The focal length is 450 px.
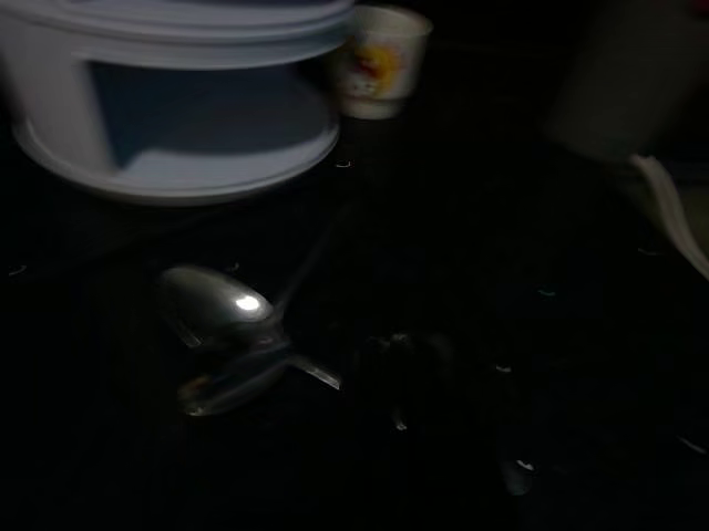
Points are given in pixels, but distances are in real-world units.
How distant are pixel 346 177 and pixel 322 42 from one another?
98mm

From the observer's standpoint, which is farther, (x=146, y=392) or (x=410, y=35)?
(x=410, y=35)

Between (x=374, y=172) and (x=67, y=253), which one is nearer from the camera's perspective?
(x=67, y=253)

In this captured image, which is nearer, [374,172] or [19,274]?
[19,274]

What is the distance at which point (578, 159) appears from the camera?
0.449m

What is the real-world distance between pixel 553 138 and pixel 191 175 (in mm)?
367

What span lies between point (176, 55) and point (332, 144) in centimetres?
15.2

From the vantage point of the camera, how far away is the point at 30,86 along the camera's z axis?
0.245 meters

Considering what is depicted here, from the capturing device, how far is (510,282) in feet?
0.969

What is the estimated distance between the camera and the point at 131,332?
22.2 cm

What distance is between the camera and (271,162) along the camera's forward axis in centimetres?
32.0

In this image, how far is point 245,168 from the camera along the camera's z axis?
0.309 m

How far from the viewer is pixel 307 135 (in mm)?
350

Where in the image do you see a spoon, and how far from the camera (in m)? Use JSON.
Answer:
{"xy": [216, 303], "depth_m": 0.220}

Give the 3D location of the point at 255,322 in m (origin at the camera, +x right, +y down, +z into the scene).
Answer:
(-0.050, 0.028, 0.219)

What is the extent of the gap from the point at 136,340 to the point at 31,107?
152 millimetres

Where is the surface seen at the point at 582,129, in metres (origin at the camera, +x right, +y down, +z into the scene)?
(0.229, -0.139, 0.456)

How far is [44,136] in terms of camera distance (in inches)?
10.50
